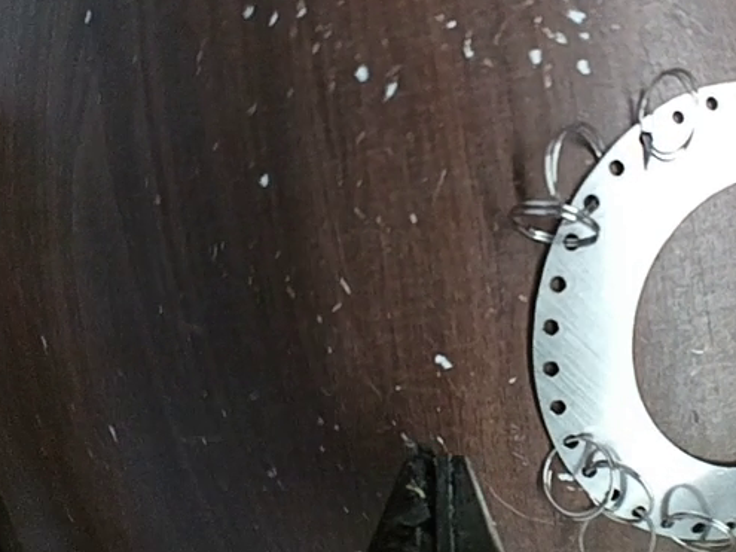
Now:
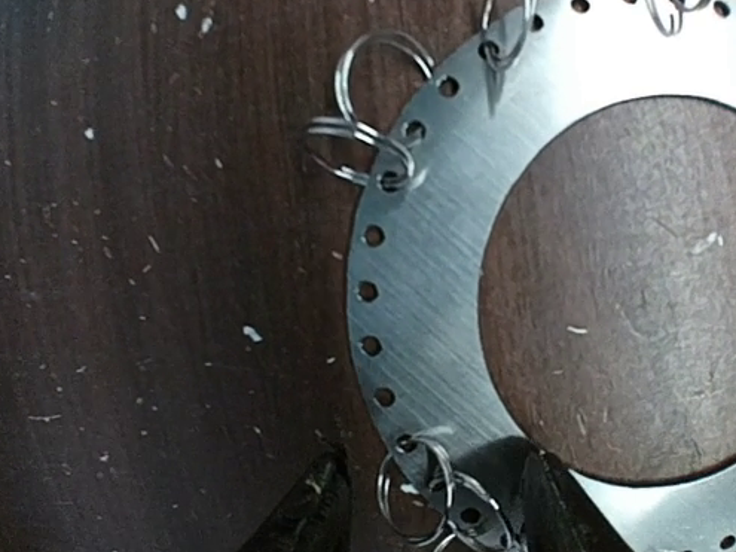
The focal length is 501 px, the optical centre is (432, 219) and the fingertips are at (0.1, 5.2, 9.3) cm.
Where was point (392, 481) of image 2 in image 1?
[554, 471]
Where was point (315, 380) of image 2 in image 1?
[498, 397]
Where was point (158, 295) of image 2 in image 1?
[348, 330]
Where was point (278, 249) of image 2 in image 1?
[472, 293]
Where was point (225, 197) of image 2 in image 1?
[420, 248]
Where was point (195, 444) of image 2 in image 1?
[378, 456]
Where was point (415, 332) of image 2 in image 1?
[585, 357]
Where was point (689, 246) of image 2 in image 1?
out of view
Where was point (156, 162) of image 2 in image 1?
[346, 213]
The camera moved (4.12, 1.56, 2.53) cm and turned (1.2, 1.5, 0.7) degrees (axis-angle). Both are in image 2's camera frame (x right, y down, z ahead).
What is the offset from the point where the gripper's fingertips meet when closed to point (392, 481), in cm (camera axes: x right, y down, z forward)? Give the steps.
Same point in image 1: (554, 471)
Lens distortion: too large to triangulate
Estimated depth ≈ 10.3 cm
Right of the camera ≈ -0.9 cm
Down from the camera ≈ 5.9 cm
From the fingertips = (right, down, depth) − fingertips = (-0.9, 5.9, 10.3) − (0.1, 5.2, 9.3) = (-1.0, 0.7, 1.0) cm
Would closing now pinch that exact spot? maybe
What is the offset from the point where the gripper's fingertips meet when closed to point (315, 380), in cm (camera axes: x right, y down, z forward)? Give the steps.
Same point in image 1: (498, 397)
Lens distortion: small
With the camera's turn undone = (498, 397) rotated by (-1.2, -1.5, -0.7) degrees = (487, 408)
Disparity in x = 487 − 315 = 172 px
Pixels from centre = 487 − 432 = 55 px
Depth = (focal length × move right − pixels from centre × move ahead) / disparity = (501 × 4.12 − 55 × 2.53) / 172 = (2064.12 − 139.15) / 172 = 1924.97 / 172 = 11.2 cm
Right of the camera ≈ -2.7 cm
Down from the camera ≈ 3.8 cm
From the fingertips = (right, down, depth) − fingertips = (-2.7, 3.8, 11.2) − (0.1, 5.2, 9.3) = (-2.8, -1.4, 1.9) cm
Would closing now pinch that exact spot? no
